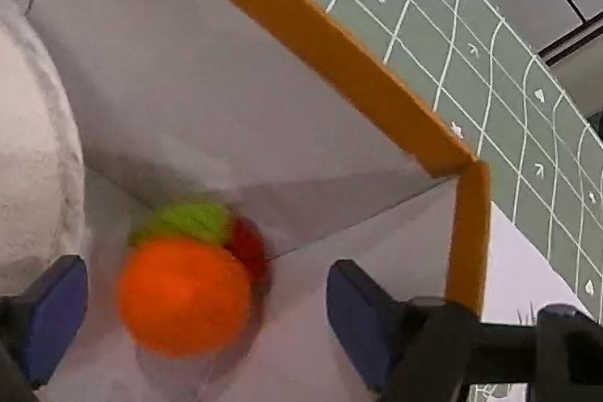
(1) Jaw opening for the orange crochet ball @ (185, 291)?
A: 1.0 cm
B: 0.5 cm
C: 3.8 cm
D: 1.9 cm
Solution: C
